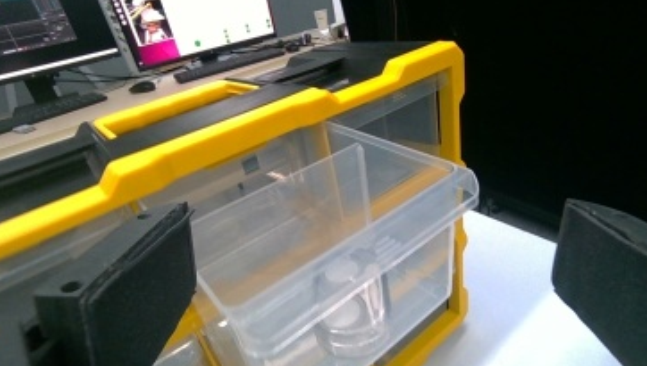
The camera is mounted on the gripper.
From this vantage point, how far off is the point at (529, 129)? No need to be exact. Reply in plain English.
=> The point at (529, 129) is at a depth of 1.3 m.
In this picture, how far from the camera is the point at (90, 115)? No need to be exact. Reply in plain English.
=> The depth at the point at (90, 115) is 1.2 m.
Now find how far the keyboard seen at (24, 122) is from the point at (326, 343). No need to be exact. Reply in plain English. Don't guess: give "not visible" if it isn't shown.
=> The distance separating the point at (326, 343) and the keyboard seen at (24, 122) is roughly 1.5 m.
